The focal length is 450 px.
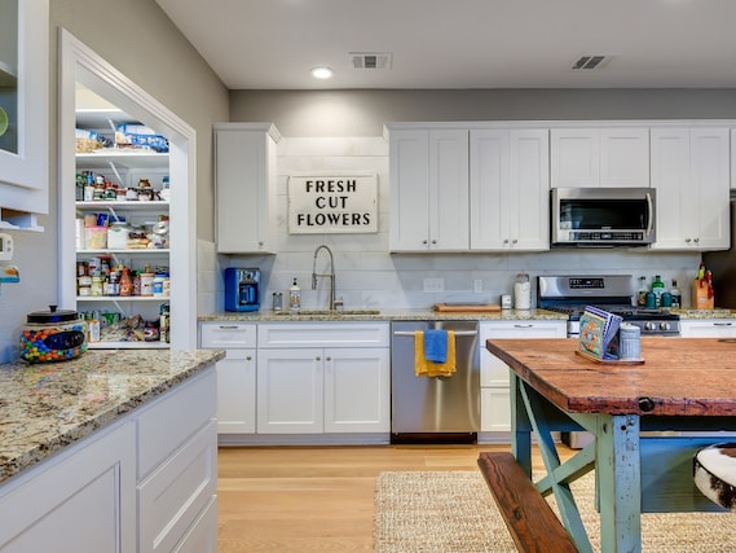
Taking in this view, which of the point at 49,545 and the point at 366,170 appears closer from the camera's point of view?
the point at 49,545

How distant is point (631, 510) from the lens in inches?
41.2

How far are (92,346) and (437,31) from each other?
3107 millimetres

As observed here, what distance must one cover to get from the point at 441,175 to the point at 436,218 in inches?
12.7

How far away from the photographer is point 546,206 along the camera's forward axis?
3.35 meters

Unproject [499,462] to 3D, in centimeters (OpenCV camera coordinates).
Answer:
(52, 74, 176)

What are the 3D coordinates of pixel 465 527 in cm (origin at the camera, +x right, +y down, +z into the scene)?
(46, 118, 209)

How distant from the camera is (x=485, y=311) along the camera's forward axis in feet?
10.9

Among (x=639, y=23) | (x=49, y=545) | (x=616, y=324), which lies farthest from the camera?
(x=639, y=23)

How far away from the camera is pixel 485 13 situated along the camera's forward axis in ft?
8.48

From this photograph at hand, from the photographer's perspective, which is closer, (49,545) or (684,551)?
(49,545)

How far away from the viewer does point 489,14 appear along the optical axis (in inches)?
102

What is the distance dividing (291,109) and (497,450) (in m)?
3.03

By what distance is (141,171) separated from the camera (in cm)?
354

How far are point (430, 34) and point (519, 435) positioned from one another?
7.89ft

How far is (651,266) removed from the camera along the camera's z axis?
3597mm

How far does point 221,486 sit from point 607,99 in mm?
3972

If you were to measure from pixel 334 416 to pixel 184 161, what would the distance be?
76.9 inches

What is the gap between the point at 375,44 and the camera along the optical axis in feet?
9.71

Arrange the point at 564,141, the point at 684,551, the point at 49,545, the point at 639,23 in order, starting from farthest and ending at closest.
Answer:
the point at 564,141, the point at 639,23, the point at 684,551, the point at 49,545

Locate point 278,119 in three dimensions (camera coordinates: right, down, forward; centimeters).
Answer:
(-73, -128, 371)

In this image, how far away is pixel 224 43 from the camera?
117 inches

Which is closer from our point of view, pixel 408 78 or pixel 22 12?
pixel 22 12
